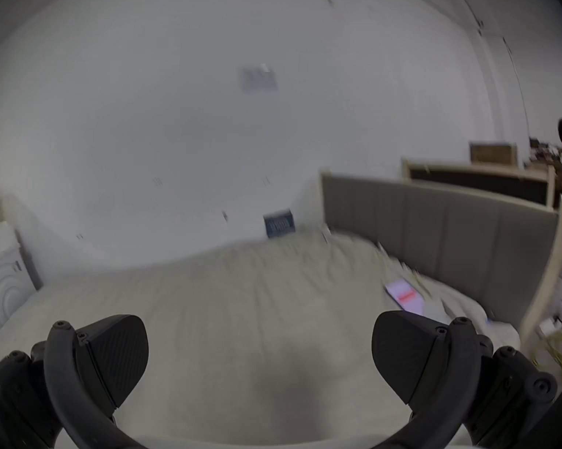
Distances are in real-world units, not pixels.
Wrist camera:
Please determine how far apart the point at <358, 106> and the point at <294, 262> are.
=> Around 114.9 centimeters, point to point.
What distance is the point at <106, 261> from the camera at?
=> That's 99.1 centimeters.
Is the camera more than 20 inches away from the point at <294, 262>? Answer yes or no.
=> Yes.
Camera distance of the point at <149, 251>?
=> That's 106.9 centimeters.
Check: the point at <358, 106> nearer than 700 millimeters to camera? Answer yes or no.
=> No.
